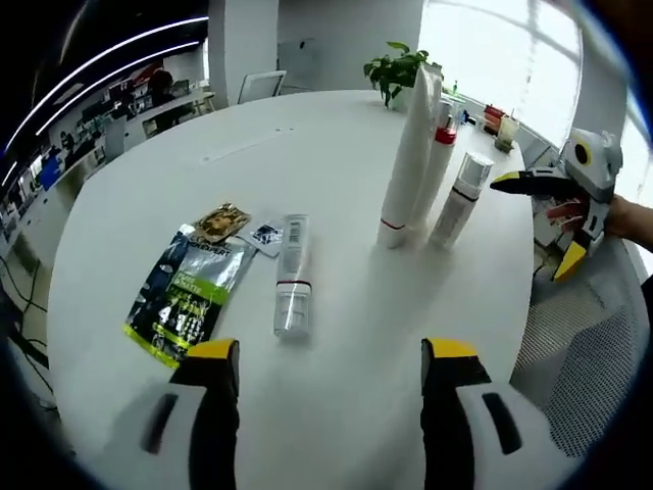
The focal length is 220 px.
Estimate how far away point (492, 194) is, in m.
0.36
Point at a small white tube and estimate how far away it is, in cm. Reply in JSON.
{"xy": [293, 286], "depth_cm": 16.8}
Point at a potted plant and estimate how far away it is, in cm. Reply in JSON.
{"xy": [389, 74], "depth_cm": 67.2}
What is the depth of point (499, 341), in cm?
15.9
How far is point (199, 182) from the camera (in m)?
0.32
